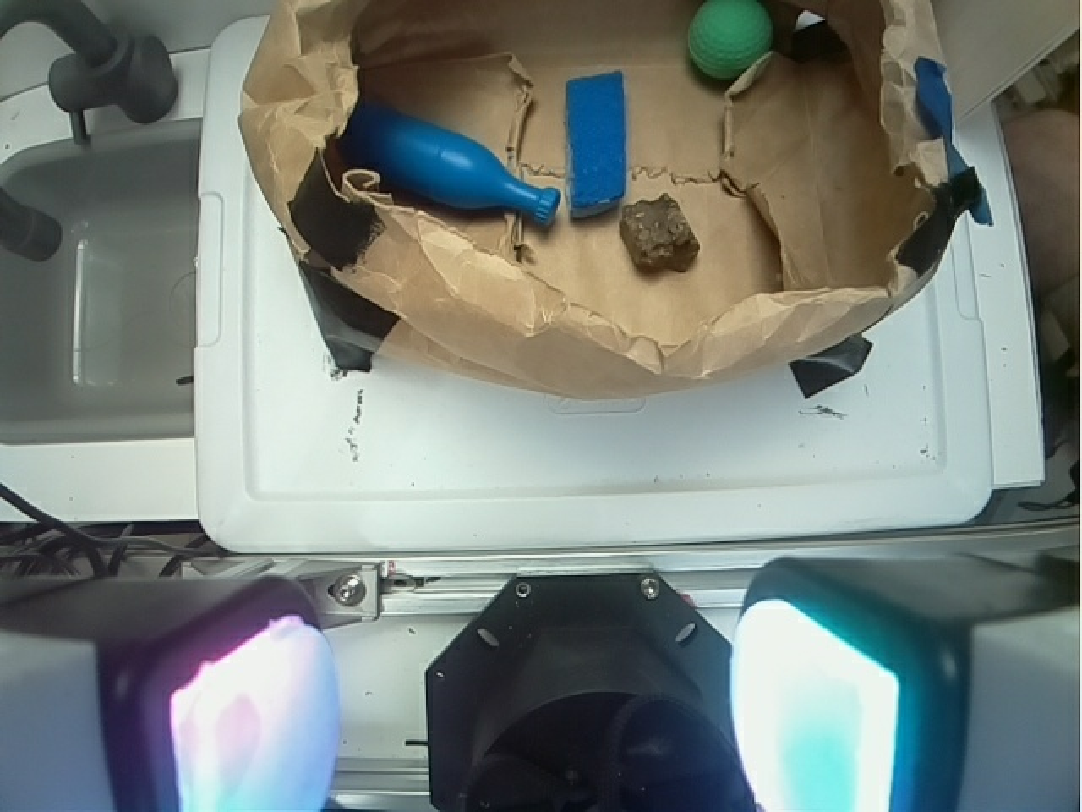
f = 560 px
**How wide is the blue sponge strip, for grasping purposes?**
2.8 cm

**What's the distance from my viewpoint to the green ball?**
25.5 cm

